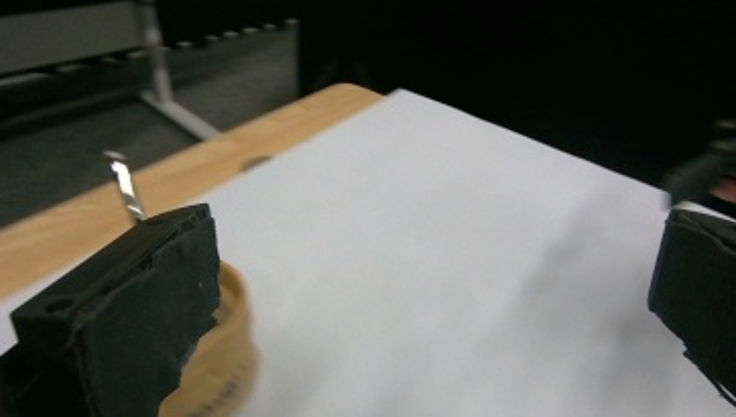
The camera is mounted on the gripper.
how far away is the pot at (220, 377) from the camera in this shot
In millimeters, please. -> 221
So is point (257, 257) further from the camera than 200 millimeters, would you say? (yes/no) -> yes
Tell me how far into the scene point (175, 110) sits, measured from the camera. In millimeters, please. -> 1673
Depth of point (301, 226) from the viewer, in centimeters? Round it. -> 39
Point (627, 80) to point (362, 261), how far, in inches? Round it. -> 39
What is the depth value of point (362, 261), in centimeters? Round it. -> 36
